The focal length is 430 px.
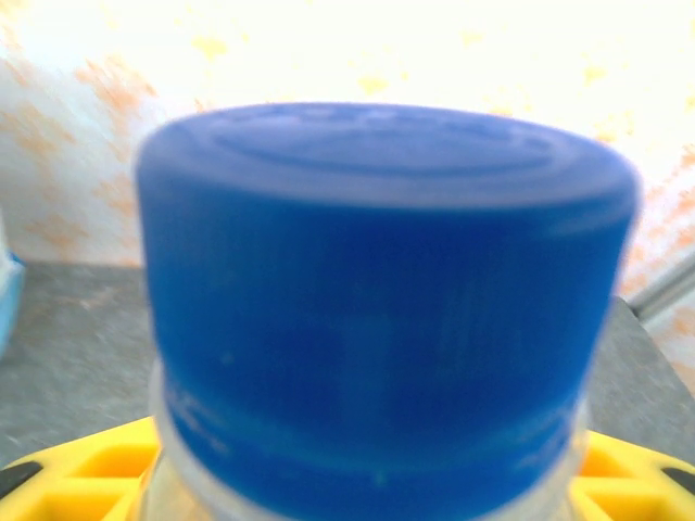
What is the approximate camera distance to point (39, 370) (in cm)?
39.9

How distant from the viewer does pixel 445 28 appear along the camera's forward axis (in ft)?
1.189

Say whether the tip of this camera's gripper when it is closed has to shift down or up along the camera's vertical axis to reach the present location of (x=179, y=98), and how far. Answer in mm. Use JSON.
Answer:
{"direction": "up", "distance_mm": 179}

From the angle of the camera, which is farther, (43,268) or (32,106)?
(43,268)

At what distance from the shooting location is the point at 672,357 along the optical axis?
727mm

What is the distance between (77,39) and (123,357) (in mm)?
289

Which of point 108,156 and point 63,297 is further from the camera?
point 63,297

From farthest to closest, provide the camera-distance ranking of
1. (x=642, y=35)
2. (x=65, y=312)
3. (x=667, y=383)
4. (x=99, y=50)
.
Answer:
1. (x=667, y=383)
2. (x=65, y=312)
3. (x=642, y=35)
4. (x=99, y=50)

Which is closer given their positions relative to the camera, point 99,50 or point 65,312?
point 99,50

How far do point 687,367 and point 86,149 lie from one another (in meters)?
0.914

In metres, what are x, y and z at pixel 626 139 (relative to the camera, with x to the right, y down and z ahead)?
(0.324, -0.140, 0.483)

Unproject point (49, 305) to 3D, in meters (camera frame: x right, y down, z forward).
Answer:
(-0.307, 0.046, 0.443)

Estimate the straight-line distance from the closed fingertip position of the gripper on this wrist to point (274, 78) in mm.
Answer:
347

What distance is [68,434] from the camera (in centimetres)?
37.2

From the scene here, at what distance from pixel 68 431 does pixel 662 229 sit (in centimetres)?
78.3

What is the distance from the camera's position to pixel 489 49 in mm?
381

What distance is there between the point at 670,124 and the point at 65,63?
1.990ft

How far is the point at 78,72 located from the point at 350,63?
225 millimetres

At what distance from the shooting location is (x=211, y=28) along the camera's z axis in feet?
1.102

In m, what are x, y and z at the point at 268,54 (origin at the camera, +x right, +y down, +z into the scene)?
(-0.062, -0.174, 0.358)

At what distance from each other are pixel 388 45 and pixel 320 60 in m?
0.059

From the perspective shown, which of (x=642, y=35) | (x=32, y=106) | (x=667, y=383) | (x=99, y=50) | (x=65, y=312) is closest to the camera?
(x=99, y=50)

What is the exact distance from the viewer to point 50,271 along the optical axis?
468 millimetres

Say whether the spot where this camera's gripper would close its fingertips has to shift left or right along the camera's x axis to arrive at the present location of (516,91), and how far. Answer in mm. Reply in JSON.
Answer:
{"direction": "right", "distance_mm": 170}

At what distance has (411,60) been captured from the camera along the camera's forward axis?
0.379 metres

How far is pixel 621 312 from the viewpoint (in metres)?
0.729

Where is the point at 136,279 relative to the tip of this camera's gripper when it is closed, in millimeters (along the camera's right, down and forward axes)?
(-240, -14, 400)
